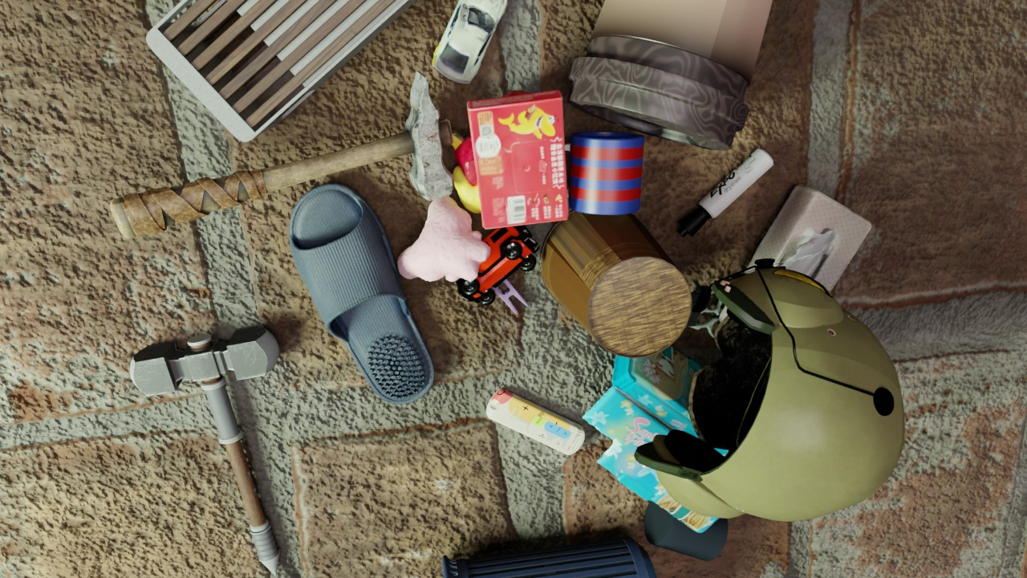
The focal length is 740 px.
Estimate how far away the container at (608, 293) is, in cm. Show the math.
Edge pixels: (569, 214), (673, 343)
Actual span ≈ 17.0 cm
Span in the image = √((673 - 569)² + (343 - 214)²) = 166 px
Distance from the camera = focal length · actual span / span in the image = 740 · 17.0 / 166 = 75.8 cm
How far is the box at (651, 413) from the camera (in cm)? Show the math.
Edge pixels: (670, 347), (691, 529)
Actual span ≈ 21.1 cm
Span in the image = √((691 - 670)² + (529 - 347)²) = 183 px
Distance from the camera = focal length · actual span / span in the image = 740 · 21.1 / 183 = 85.3 cm
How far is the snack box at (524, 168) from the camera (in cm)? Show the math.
Edge pixels: (512, 93), (528, 225)
Actual span ≈ 13.0 cm
Span in the image = √((528 - 512)² + (225 - 93)²) = 133 px
Distance from the camera = focal length · actual span / span in the image = 740 · 13.0 / 133 = 72.3 cm
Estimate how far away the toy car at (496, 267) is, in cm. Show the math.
Edge pixels: (458, 293), (531, 234)
Actual span ≈ 10.2 cm
Span in the image = √((531 - 458)² + (293 - 234)²) = 94 px
Distance from the camera = focal length · actual span / span in the image = 740 · 10.2 / 94 = 80.3 cm
